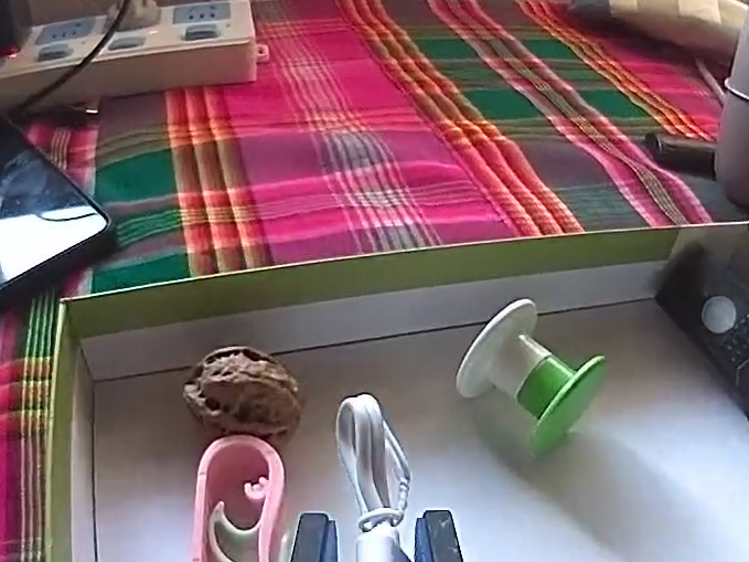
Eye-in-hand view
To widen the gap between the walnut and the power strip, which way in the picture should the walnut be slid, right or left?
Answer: Right
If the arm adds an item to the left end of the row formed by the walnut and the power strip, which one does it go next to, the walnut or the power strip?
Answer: The power strip
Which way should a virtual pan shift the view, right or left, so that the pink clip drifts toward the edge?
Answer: Right
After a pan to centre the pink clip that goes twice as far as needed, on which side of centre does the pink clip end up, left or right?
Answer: Right
